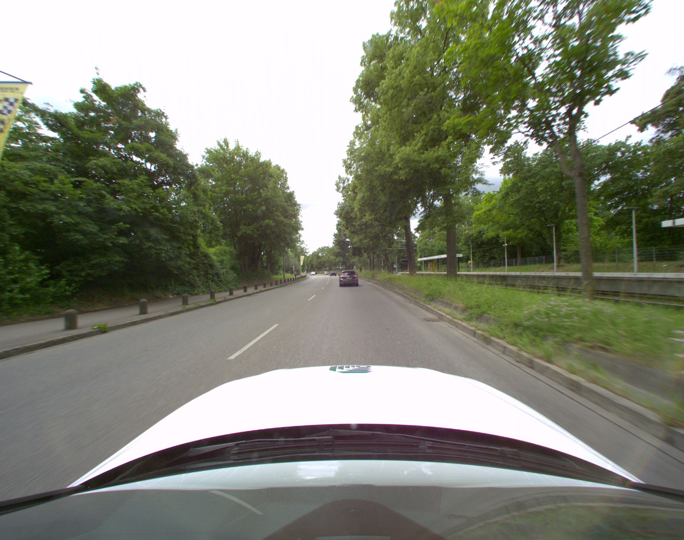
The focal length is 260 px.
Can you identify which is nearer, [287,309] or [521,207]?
[287,309]

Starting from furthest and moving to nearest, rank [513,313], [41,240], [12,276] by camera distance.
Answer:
[41,240] → [12,276] → [513,313]

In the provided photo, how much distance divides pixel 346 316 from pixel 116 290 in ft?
43.5

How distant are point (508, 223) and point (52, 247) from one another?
41.4m

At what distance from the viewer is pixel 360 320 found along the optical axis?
25.5 feet

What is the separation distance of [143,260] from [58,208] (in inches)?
153

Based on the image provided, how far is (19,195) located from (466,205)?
17738mm

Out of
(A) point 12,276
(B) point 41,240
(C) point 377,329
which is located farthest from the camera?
(B) point 41,240

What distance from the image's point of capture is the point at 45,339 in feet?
20.3

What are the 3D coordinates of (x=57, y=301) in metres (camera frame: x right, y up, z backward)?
(-11.54, -1.30, -10.20)

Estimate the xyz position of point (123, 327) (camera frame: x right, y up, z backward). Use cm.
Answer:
(-703, -183, -805)

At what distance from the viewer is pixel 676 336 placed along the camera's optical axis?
2.55 metres

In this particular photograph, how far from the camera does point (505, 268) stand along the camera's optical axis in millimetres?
33890

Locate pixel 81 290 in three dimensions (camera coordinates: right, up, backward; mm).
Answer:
(-12459, -1031, -12025)

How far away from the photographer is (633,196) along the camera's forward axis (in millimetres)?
20849

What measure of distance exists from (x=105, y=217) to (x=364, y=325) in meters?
13.0

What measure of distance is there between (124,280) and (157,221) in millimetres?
4868

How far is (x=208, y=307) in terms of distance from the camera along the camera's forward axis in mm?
12780

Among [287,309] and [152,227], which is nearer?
[287,309]

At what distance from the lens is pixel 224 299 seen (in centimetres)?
1486

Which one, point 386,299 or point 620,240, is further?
point 620,240

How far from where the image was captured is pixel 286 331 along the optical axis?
21.7 ft

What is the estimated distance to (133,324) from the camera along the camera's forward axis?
8.45 m
